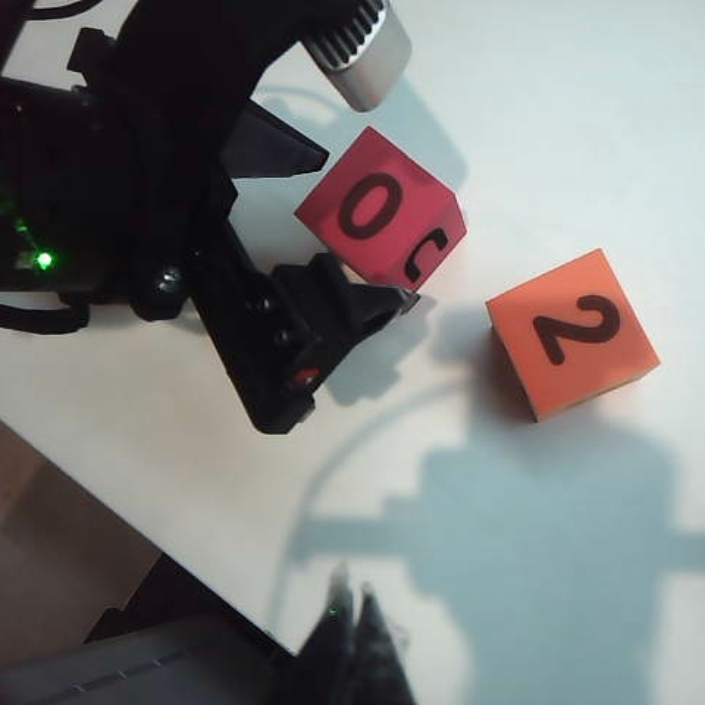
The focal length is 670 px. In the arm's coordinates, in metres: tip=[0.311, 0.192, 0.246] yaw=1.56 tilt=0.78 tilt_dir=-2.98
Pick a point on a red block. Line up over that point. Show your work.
Red block: at (381, 223)
Where the gripper would land: (480, 533)
Offset right in the picture: about -0.037 m
Offset up in the picture: about 0.129 m
Picture right, in the arm's axes = (cos(yaw), sin(yaw)) = (cos(1.56), sin(1.56)) = (0.011, 1.000)
Picture up, in the arm's axes = (-sin(yaw), cos(yaw)) = (-1.000, 0.011)
Move = offset right * picture right + offset up * picture up = -0.037 * (0.011, 1.000) + 0.129 * (-1.000, 0.011) = (-0.129, -0.036) m
New position = tip + move = (0.311, 0.192) + (-0.129, -0.036) = (0.182, 0.156) m
Distance to move = sqrt((-0.129)^2 + (-0.036)^2) = 0.134 m
Lined up already (within 0.02 m)? 0.134 >= 0.02, so no
